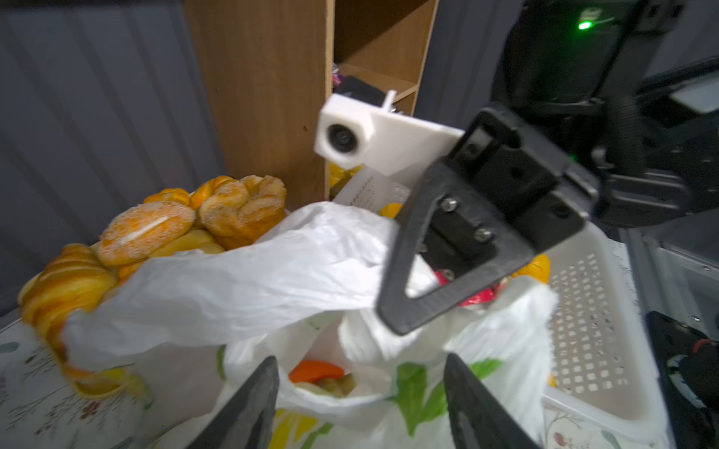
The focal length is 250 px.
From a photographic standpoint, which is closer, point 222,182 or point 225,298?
point 225,298

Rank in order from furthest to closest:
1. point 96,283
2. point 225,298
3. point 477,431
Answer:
point 96,283 → point 225,298 → point 477,431

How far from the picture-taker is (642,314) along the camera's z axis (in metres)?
0.39

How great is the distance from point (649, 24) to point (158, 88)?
0.52 metres

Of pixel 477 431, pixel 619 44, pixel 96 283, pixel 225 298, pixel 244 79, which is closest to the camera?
pixel 477 431

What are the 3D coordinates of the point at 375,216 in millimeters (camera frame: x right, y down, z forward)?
(9, -4, 136)

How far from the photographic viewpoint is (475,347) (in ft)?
0.33

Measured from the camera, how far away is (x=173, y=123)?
411 millimetres

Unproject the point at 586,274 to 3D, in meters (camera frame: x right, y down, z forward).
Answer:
(0.293, 0.060, 0.325)

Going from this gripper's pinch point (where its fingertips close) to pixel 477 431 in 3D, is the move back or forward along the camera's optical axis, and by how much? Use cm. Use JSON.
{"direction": "back", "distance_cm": 2.5}

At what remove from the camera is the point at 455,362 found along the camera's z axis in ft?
0.28

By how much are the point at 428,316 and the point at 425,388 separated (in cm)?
2.7

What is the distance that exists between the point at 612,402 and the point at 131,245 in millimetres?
532

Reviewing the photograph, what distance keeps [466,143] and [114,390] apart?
388mm

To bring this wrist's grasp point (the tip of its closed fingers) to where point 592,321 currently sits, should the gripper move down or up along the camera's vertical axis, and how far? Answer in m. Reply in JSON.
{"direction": "down", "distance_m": 0.052}

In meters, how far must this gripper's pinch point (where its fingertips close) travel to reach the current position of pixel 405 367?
0.02

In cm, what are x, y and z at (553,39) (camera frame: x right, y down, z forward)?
(10.7, -9.6, 13.9)

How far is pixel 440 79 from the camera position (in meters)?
0.56

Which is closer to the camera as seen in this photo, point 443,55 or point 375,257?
point 375,257

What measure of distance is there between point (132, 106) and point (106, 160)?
0.263 ft

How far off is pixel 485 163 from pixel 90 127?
472 mm

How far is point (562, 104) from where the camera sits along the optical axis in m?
0.15

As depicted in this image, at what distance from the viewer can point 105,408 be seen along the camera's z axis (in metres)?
0.26

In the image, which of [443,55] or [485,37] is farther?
[443,55]

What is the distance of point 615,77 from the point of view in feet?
0.47

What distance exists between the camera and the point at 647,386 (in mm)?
215

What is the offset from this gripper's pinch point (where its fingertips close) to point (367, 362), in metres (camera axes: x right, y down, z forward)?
(0.004, 0.003, 0.012)
